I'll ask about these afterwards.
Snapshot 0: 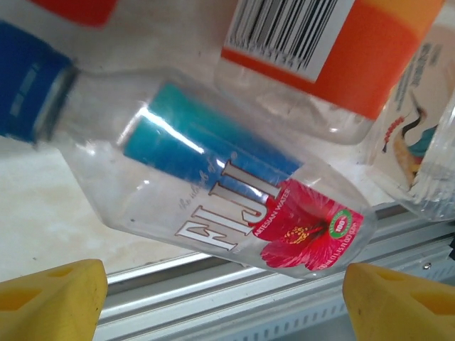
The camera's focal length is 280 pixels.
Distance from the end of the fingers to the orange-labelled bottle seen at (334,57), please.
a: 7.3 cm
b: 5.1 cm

a: 7.3 cm

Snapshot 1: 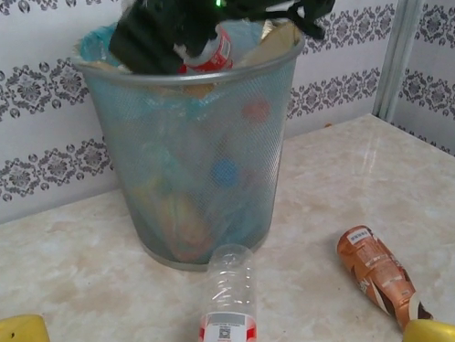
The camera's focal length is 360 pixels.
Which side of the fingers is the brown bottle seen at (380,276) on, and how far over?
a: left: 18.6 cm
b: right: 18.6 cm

b: right: 18.6 cm

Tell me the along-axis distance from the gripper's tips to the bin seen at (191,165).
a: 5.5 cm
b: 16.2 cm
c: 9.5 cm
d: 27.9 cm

d: 27.9 cm

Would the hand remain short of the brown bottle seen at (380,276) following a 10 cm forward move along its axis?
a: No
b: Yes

b: Yes

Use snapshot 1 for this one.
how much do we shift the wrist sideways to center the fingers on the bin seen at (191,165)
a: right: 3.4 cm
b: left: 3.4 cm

b: left: 3.4 cm

